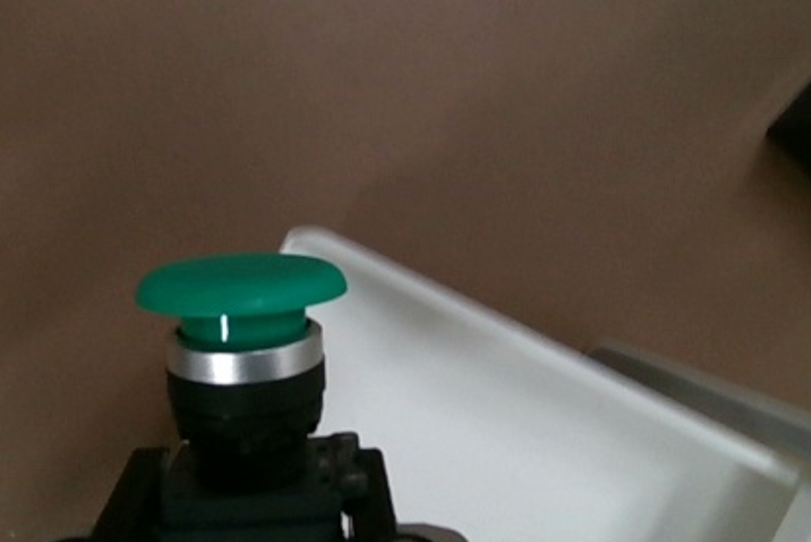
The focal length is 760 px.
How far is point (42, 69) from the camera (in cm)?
35.3
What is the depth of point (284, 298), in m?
0.134
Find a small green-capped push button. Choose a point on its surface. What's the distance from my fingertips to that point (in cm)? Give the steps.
Where the fingertips would meet: pixel (255, 487), depth ≈ 16.4 cm
Small green-capped push button: pixel (243, 300), depth ≈ 13.2 cm
Ahead = object depth - fingertip depth = 13.2 - 16.4 = -3.2 cm
Right of the fingertips ≈ 0.0 cm
Down from the fingertips ≈ -4.4 cm
Total distance = √(ahead² + right² + down²) = √((-3.2)² + 0.0² + (-4.4)²) = 5.4 cm
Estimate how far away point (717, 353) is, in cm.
38.6
